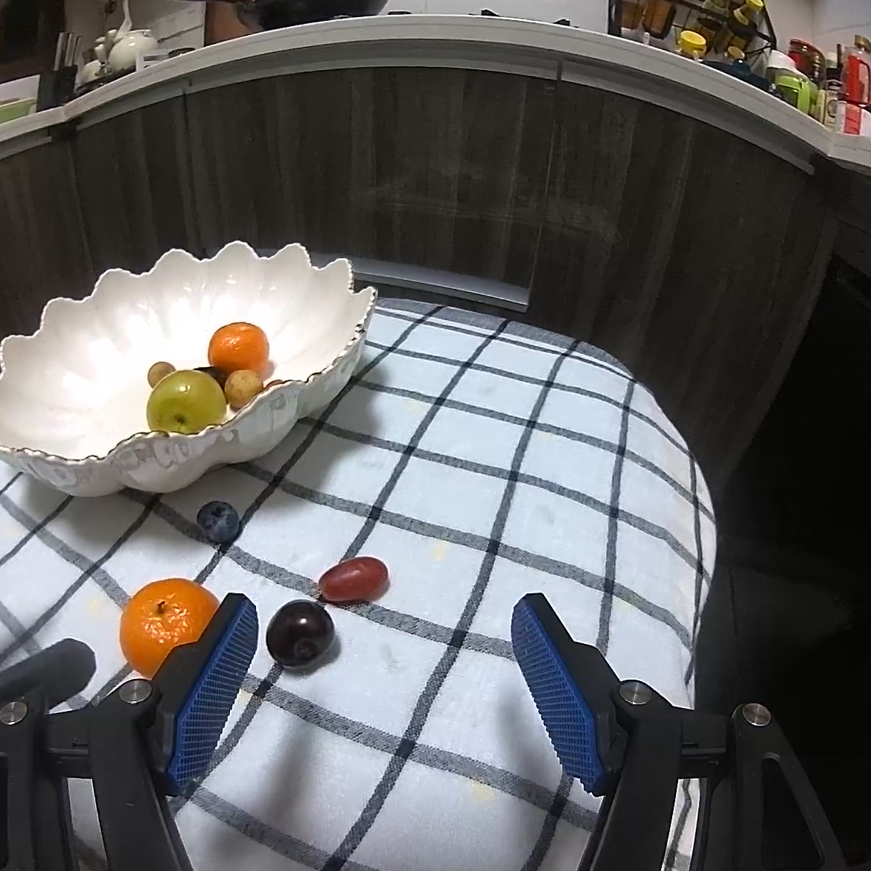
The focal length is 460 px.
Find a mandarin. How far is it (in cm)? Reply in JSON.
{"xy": [167, 624], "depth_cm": 15.1}
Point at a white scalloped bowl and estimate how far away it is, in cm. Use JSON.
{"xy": [81, 365], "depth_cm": 30.9}
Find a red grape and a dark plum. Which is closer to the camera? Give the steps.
Red grape: pixel (354, 579), depth ≈ 19.2 cm
Dark plum: pixel (301, 635), depth ≈ 16.4 cm
Comparison: 16.4 < 19.2
Closer: dark plum
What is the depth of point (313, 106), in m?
0.492
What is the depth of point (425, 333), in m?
0.369
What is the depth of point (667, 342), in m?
0.540
